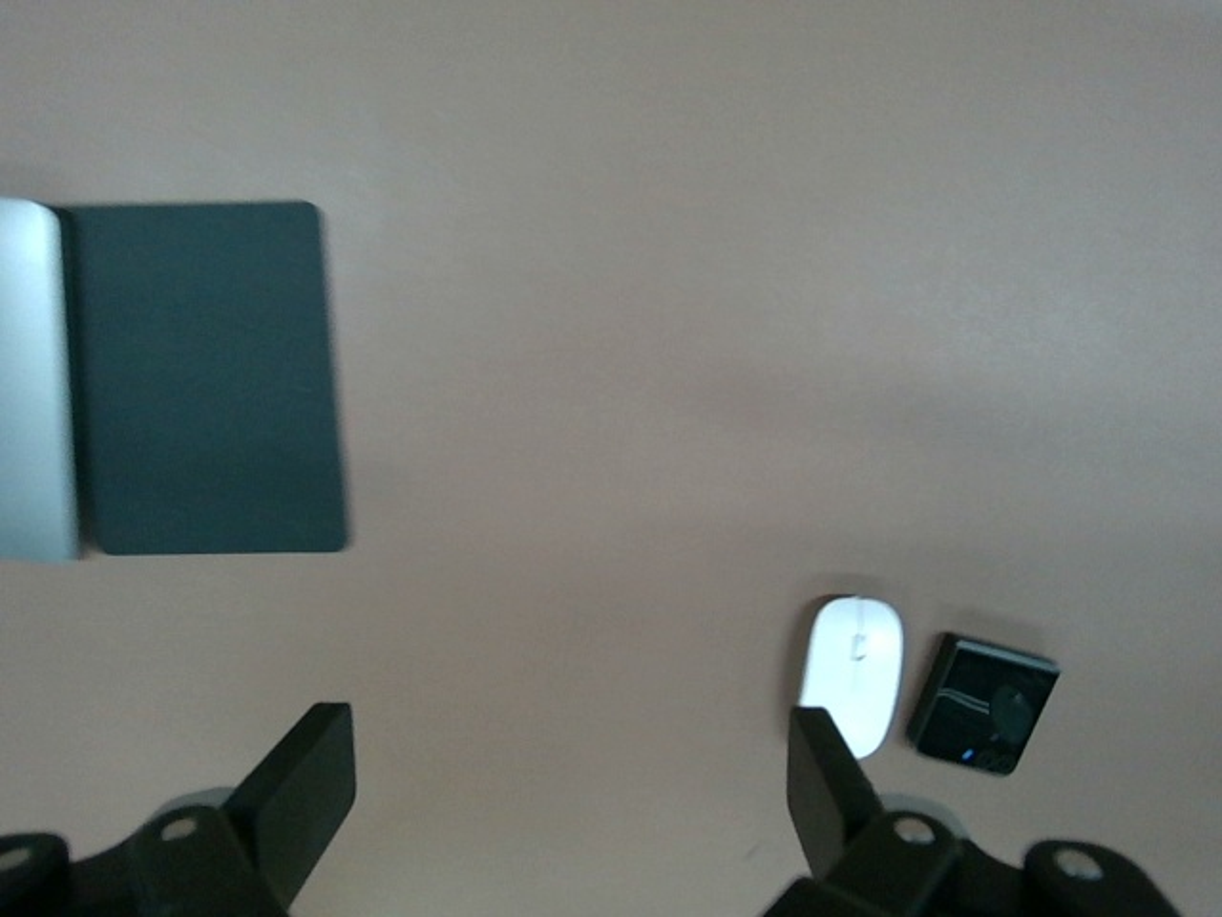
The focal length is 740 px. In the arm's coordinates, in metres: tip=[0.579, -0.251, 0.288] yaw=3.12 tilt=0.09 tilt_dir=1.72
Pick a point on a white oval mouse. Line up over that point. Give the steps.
White oval mouse: pixel (854, 673)
Spot straight below the gripper: (592, 483)
Gap right in the picture ≈ 0.159 m
Gap up in the picture ≈ -0.120 m
Picture right, in the arm's axes = (cos(yaw), sin(yaw)) = (cos(3.12), sin(3.12)) = (-1.000, 0.022)
Picture up, in the arm's axes = (-sin(yaw), cos(yaw)) = (-0.022, -1.000)
Move = gap right × picture right + gap up × picture up = 0.159 × (-1.000, 0.022) + (-0.120) × (-0.022, -1.000) = (-0.156, 0.123) m
New position = tip + move = (0.579, -0.251) + (-0.156, 0.123) = (0.423, -0.128) m
Distance to move = √((-0.156)² + 0.123²) = 0.199 m
Already lined up (within 0.02 m)? 0.199 ≥ 0.02, so no
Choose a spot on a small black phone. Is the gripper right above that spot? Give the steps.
Small black phone: pixel (984, 702)
Spot straight below the gripper: (592, 483)
Gap right in the picture ≈ 0.250 m
Gap up in the picture ≈ -0.151 m
Picture right, in the arm's axes = (cos(yaw), sin(yaw)) = (cos(3.12), sin(3.12)) = (-1.000, 0.022)
Picture up, in the arm's axes = (-sin(yaw), cos(yaw)) = (-0.022, -1.000)
Move = gap right × picture right + gap up × picture up = 0.250 × (-1.000, 0.022) + (-0.151) × (-0.022, -1.000) = (-0.247, 0.157) m
New position = tip + move = (0.579, -0.251) + (-0.247, 0.157) = (0.332, -0.094) m
Distance to move = √((-0.247)² + 0.157²) = 0.293 m
Lined up (within 0.02 m)? 0.293 ≥ 0.02, so no
